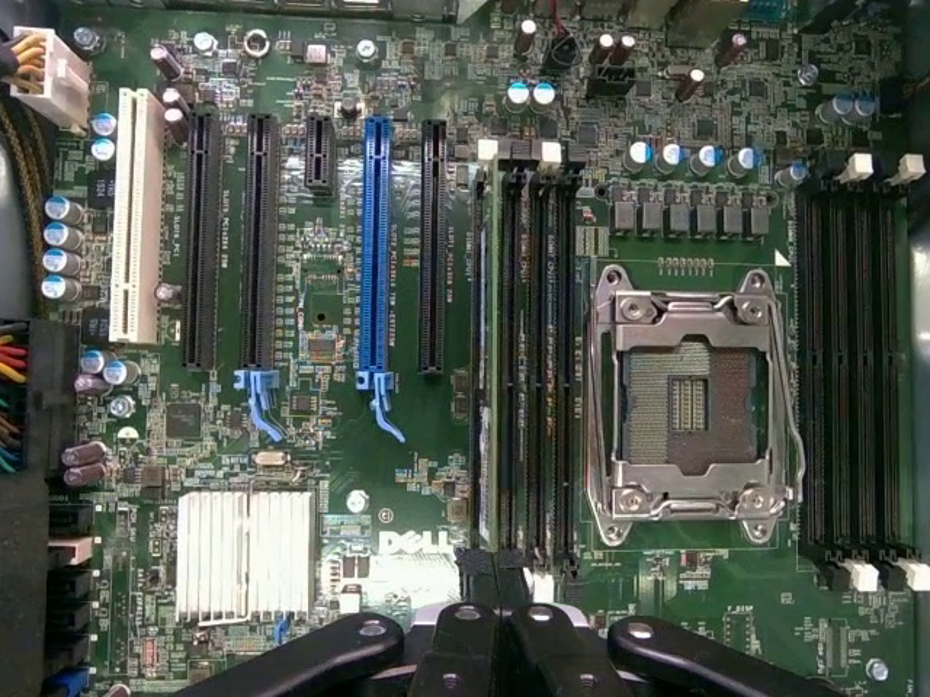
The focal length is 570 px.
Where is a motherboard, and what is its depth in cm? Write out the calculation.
Location: (515, 276)
Edges: (83, 347), (907, 347)
Span in pixels = 907 − 83 = 824 px
Real span ≈ 30.9 cm
Distance from the camera = focal length × real span / span in pixels = 570 × 30.9 / 824 = 21.4 cm
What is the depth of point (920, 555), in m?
0.209
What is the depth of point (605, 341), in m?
0.212
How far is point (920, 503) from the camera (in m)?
0.216
